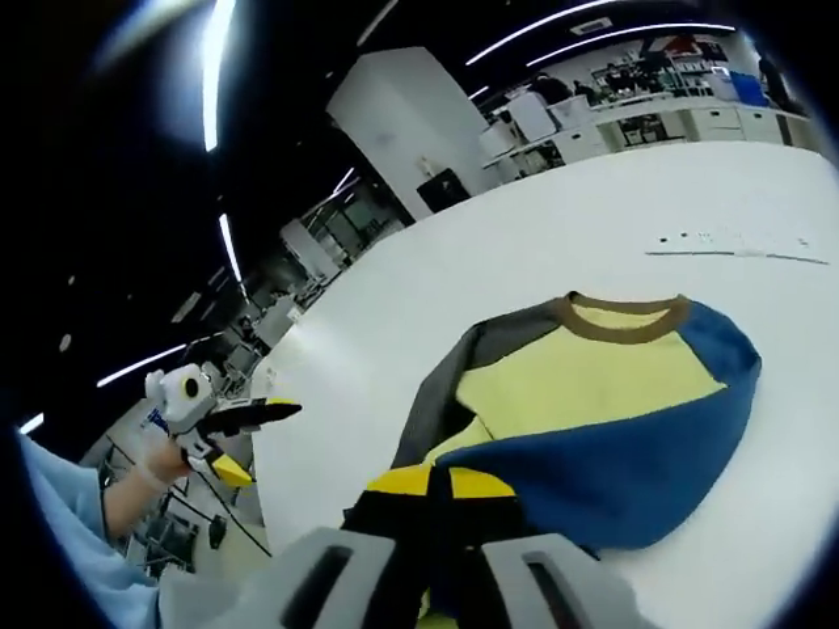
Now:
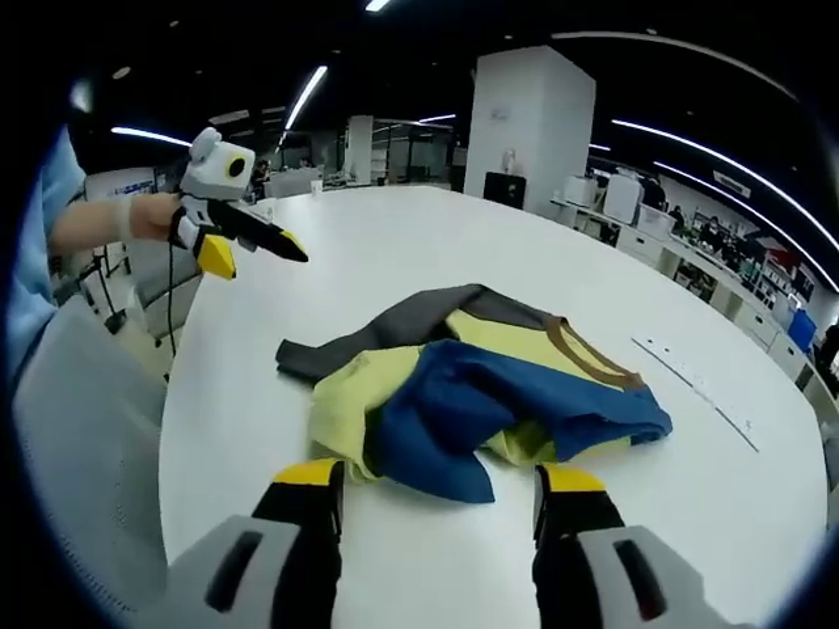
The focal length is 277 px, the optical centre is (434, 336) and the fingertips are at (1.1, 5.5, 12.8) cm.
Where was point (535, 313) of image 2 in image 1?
[541, 311]
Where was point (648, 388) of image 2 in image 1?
[698, 303]
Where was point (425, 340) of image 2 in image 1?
[439, 439]
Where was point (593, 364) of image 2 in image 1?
[630, 325]
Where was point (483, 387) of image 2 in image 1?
[516, 473]
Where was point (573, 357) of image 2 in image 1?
[605, 334]
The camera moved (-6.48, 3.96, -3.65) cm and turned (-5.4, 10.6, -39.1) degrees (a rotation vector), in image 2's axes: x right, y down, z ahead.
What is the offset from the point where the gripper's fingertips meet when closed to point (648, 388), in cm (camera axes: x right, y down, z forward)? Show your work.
Match in image 1: (698, 303)
Lens distortion: too large to triangulate
Depth by eye ≈ 23.8 cm
Right of the camera ≈ 23.9 cm
Down from the camera ≈ 5.8 cm
From the fingertips = (right, down, depth) − fingertips = (23.9, 5.8, 23.8) − (1.1, 5.5, 12.8) = (22.8, 0.3, 11.0) cm
Would closing now pinch that exact spot? no
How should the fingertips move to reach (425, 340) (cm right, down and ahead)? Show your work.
Match in image 1: (439, 439)
Lens distortion: small
Without the rotation = (439, 439) rotated by (5.4, -10.6, 39.1) degrees = (333, 378)
Disparity in x = 333 − 425 = -92 px
Pixels from centre = 333 − 434 = -101 px
Depth = (focal length × move right − pixels from centre × move ahead) ÷ disparity = (277 × (-6.48) − (-101) × (-3.65)) ÷ (-92) = (-1794.96 − 368.65) ÷ (-92) = -2163.61 ÷ (-92) = 23.5 cm
Right of the camera = (x − centre x) × depth ÷ focal length = (425 − 434) × 23.5 ÷ 277 = -0.8 cm
Down from the camera = (y − centre y) × depth ÷ focal length = (340 − 336) × 23.5 ÷ 277 = 0.3 cm
From the fingertips = (right, down, depth) − fingertips = (-0.8, 0.3, 23.5) − (1.1, 5.5, 12.8) = (-1.9, -5.2, 10.7) cm
Would closing now pinch that exact spot? no
